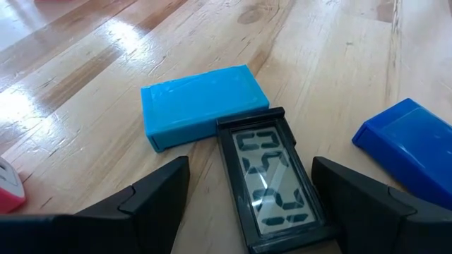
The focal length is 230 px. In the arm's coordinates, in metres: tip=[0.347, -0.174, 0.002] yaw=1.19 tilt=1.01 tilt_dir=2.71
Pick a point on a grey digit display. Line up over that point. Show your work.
Grey digit display: pixel (283, 211)
Going straight down, the gripper lands at: (248, 168)
Error right in the image ≈ 0.011 m
Error up in the image ≈ -0.022 m
Image right, in the arm's axes = (cos(yaw), sin(yaw)) = (cos(1.19), sin(1.19)) = (0.372, 0.928)
Image up, in the arm's axes = (-sin(yaw), cos(yaw)) = (-0.928, 0.372)
Move = error right · image right + error up · image up = 0.011 · (0.372, 0.928) + (-0.022) · (-0.928, 0.372) = (0.025, 0.002) m
Goal = tip + move = (0.347, -0.174) + (0.025, 0.002) = (0.372, -0.172) m
Length of the move = √(0.025² + 0.002²) = 0.025 m
Lined up before moving (within 0.02 m)? 0.025 ≥ 0.02, so no
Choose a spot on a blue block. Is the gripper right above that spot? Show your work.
Blue block: pixel (186, 102)
Going straight down, the gripper lands at: (248, 168)
Error right in the image ≈ -0.032 m
Error up in the image ≈ 0.029 m
Image right, in the arm's axes = (cos(yaw), sin(yaw)) = (cos(1.19), sin(1.19)) = (0.372, 0.928)
Image up, in the arm's axes = (-sin(yaw), cos(yaw)) = (-0.928, 0.372)
Move = error right · image right + error up · image up = -0.032 · (0.372, 0.928) + 0.029 · (-0.928, 0.372) = (-0.039, -0.019) m
Goal = tip + move = (0.347, -0.174) + (-0.039, -0.019) = (0.308, -0.193) m
Length of the move = √((-0.039)² + (-0.019)²) = 0.043 m
Lined up (within 0.02 m)? 0.043 ≥ 0.02, so no
